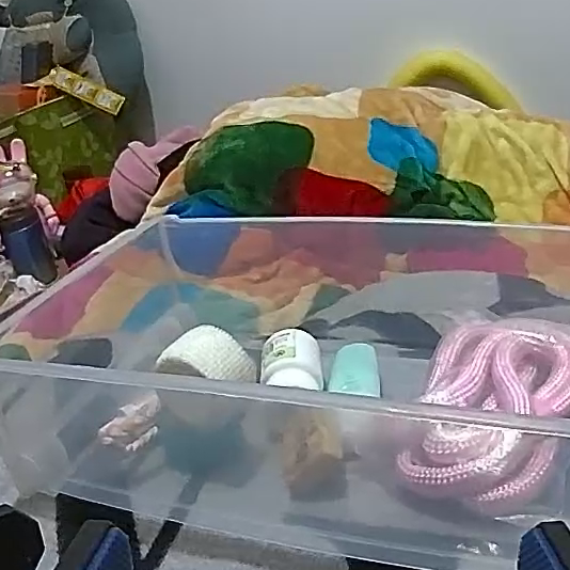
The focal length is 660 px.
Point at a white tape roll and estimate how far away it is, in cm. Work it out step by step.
Pixel: (208, 354)
Edge pixels: (167, 347), (253, 358)
Apparent size = √((253 − 167)² + (358 − 347)²) = 87 px
Physical size ≈ 3.5 cm
Distance = focal length × physical size ÷ apparent size = 660 × 3.5 ÷ 87 = 26.6 cm
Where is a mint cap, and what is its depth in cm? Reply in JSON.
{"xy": [355, 368], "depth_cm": 31.2}
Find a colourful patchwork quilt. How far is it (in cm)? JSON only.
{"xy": [547, 184], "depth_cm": 78.0}
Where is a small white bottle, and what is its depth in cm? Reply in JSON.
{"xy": [289, 360], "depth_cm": 29.6}
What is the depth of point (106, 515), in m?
0.268
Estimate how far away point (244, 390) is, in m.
0.204
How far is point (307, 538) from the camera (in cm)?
23.3
